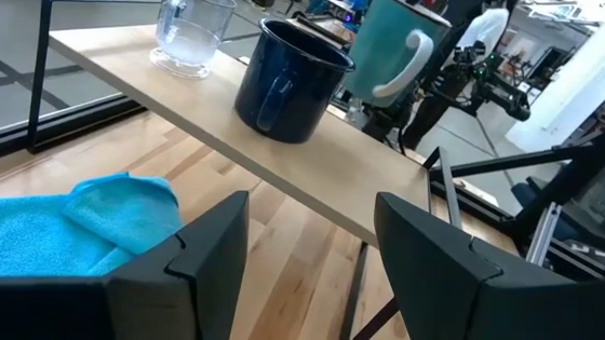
* **the black mug at (299, 66) aperture needed:** 81 mm
* **the mug handle at (282, 85) depth value:** 301 mm
* **farther from camera (the teal mug at (403, 30) vs the black mug at (299, 66)):** the teal mug
